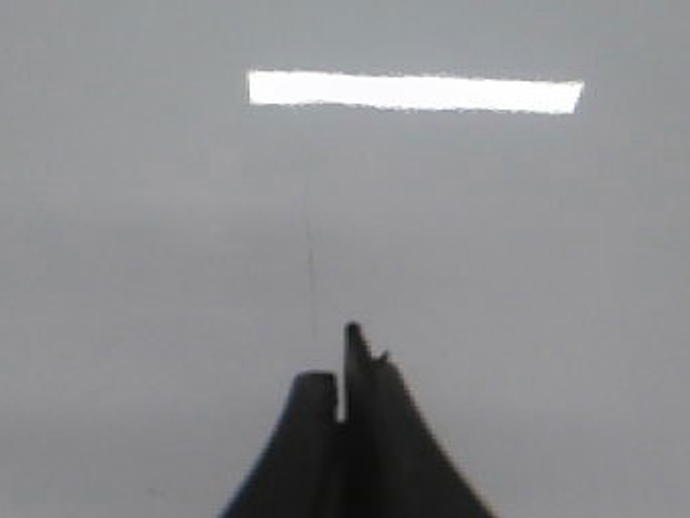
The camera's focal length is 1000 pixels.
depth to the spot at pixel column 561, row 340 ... 31.0 centimeters.
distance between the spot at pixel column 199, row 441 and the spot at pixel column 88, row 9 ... 13.8 centimeters.
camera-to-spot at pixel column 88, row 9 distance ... 30.5 centimeters.
